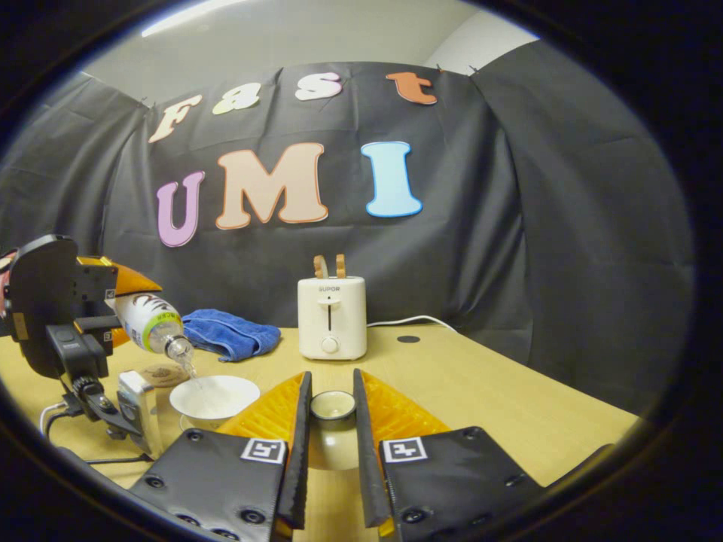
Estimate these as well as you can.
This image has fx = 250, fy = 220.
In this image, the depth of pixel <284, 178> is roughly 730 millimetres.
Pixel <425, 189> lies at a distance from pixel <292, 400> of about 792 millimetres.
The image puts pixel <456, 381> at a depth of 322 millimetres.
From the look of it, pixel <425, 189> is 747 millimetres from the camera.
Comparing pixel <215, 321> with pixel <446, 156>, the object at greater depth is pixel <446, 156>.
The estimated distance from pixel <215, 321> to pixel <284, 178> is 563 millimetres.
